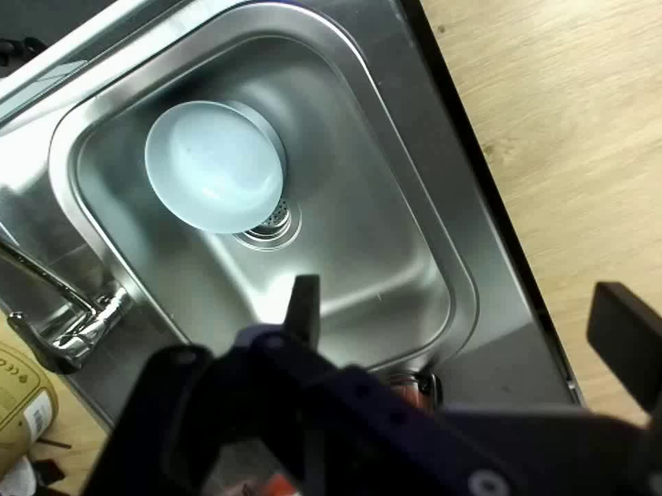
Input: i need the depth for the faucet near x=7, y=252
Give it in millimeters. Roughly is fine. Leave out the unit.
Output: 569
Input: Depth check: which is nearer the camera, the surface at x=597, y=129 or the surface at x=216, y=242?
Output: surface at x=597, y=129
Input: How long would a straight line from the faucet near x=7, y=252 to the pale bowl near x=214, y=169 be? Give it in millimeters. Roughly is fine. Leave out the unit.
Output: 264
